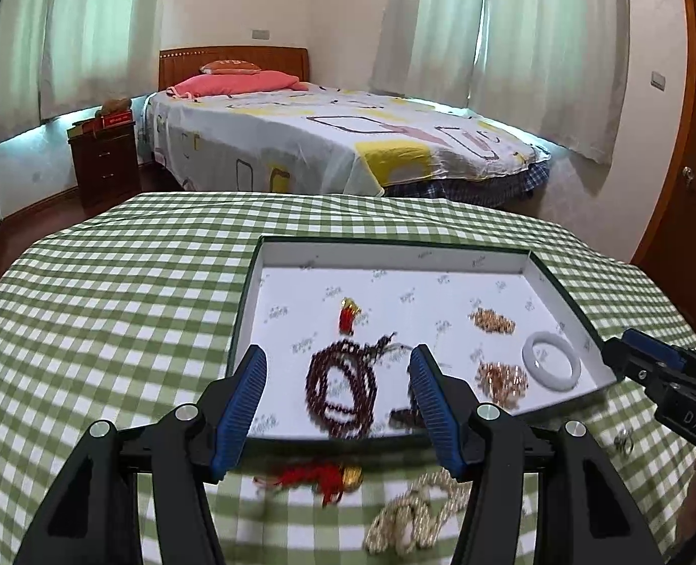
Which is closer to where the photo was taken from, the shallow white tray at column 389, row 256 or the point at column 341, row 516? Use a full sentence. Depth-wise, of the shallow white tray at column 389, row 256 and the point at column 341, row 516, the nearer is the point at column 341, row 516.
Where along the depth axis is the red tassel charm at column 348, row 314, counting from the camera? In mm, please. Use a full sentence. Seen from the camera, the red tassel charm at column 348, row 314 lies at a depth of 269 millimetres.
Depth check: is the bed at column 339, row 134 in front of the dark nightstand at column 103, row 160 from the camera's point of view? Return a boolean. true
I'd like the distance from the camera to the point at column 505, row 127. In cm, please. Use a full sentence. The depth of the point at column 505, row 127 is 148.1 centimetres.
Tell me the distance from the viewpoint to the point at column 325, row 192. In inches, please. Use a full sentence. Relative to the camera, the point at column 325, row 192 sits at a depth of 23.6 inches.
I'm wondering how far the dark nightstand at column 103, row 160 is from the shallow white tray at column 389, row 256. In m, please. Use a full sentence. Measured point to point, the shallow white tray at column 389, row 256 and the dark nightstand at column 103, row 160 are 2.020 metres apart.
